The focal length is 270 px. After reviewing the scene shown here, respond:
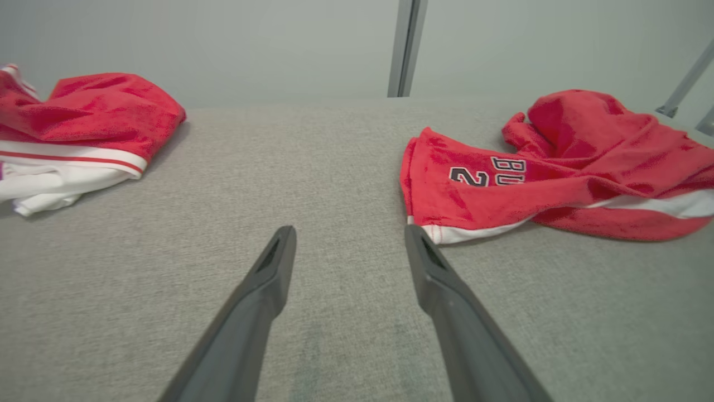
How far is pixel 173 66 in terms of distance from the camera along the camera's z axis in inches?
21.32

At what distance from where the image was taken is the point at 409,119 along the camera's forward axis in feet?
1.094

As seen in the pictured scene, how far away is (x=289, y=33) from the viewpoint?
0.551 m

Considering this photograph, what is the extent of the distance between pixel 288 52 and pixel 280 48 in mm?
18

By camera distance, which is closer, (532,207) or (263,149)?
(532,207)

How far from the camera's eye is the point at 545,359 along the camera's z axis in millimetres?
144

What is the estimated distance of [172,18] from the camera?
0.491 metres

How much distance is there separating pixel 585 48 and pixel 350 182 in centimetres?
88.4

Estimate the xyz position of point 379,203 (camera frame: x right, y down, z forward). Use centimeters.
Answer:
(1.9, 0.8, 21.4)

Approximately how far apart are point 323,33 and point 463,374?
0.634 meters

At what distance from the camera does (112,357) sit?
0.424 ft

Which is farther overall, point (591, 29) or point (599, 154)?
point (591, 29)

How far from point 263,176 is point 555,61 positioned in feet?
2.832

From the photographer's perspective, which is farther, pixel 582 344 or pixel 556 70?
pixel 556 70

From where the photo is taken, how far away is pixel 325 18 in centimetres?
54.8

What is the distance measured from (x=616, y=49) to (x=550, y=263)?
937 millimetres

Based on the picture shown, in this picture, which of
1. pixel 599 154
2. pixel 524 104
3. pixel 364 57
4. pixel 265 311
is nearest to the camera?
pixel 265 311

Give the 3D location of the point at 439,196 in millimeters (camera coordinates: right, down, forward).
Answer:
(62, 3, 202)

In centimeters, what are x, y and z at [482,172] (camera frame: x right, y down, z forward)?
(10.7, -1.7, 23.1)

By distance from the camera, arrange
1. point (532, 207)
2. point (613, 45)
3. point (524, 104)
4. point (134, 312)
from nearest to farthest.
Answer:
point (134, 312), point (532, 207), point (524, 104), point (613, 45)

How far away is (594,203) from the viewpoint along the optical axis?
0.646 ft

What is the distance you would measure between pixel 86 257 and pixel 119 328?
0.065 meters

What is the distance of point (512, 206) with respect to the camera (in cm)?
17.9
